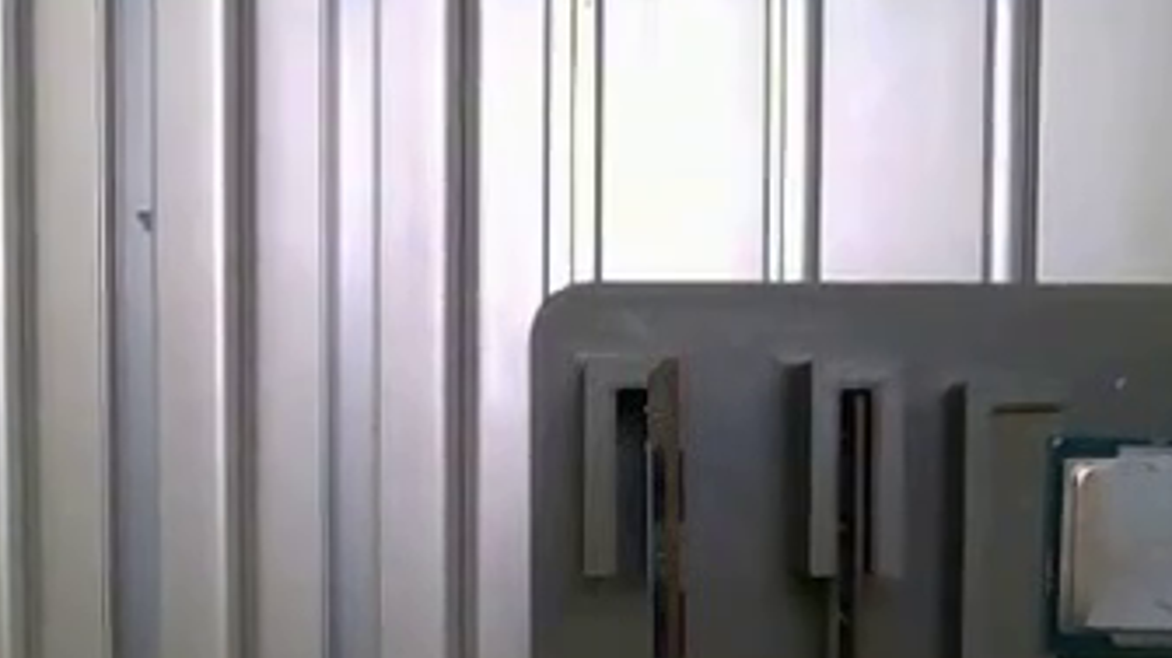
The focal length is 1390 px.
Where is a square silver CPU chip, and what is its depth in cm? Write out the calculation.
Position in the image: (1149, 568)
Opposite edges: (1152, 654), (1157, 444)
Apparent size = sqrt((1157 - 1152)^2 + (654 - 444)^2) = 210 px
True size ≈ 3.5 cm
Depth = focal length * true size / apparent size = 1390 * 3.5 / 210 = 23.2 cm
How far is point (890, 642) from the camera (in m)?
0.241
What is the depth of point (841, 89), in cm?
24.4
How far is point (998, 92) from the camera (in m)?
0.245
